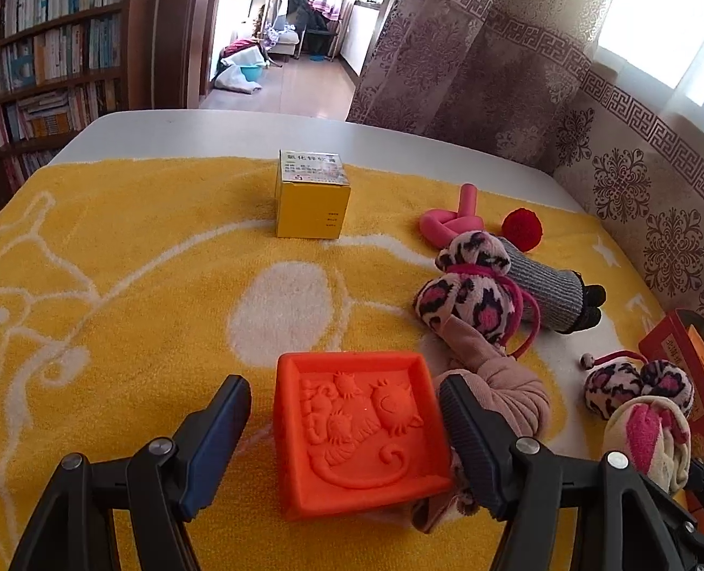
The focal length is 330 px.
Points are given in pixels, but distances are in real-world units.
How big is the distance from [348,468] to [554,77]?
593mm

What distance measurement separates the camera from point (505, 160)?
0.510 m

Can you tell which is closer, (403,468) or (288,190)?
(403,468)

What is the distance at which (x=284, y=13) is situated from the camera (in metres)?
2.553

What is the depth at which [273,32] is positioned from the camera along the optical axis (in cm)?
262.6

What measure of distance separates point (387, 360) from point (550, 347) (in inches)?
6.71

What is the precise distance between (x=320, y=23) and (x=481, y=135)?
3.742 meters

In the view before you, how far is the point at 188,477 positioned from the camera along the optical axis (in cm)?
6.2

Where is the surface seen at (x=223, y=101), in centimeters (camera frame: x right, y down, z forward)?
(-92.3, -134.0, 201.5)

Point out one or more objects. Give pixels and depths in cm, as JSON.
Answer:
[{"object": "yellow towel", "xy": [124, 301], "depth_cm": 15.3}, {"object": "orange block", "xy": [360, 431], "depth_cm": 9.6}, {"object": "yellow box", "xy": [313, 199], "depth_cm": 20.3}, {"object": "tan rolled sock", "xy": [502, 393], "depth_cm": 13.2}]

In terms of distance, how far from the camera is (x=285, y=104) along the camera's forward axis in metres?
2.153

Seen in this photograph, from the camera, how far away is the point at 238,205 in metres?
0.233

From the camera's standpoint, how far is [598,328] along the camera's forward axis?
248 mm

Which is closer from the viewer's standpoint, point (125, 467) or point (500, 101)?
point (125, 467)

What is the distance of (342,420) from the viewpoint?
0.097 m

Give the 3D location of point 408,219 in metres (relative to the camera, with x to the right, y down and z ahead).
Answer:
(0.047, -0.054, 0.269)

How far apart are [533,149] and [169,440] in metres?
0.649

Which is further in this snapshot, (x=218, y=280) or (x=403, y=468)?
(x=218, y=280)
